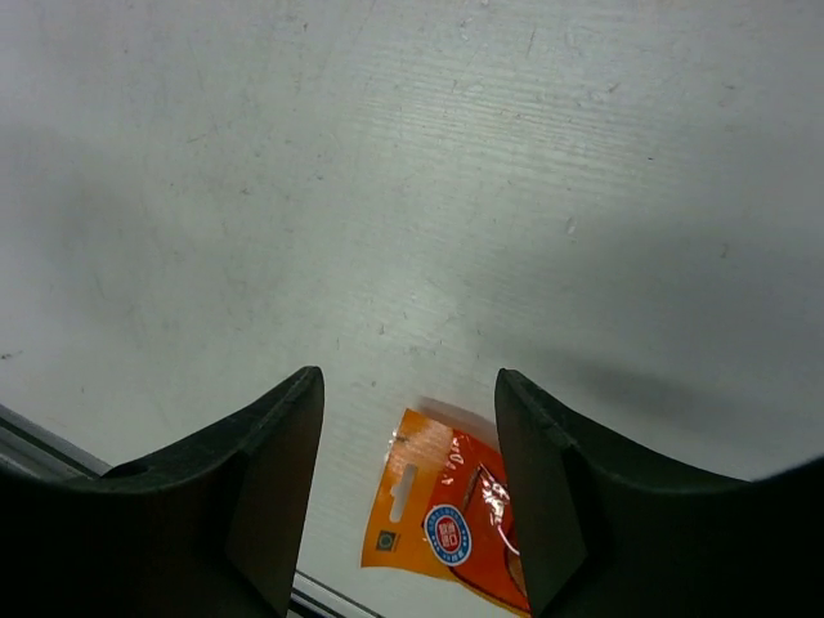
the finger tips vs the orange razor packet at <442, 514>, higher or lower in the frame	higher
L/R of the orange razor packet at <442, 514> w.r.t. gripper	right
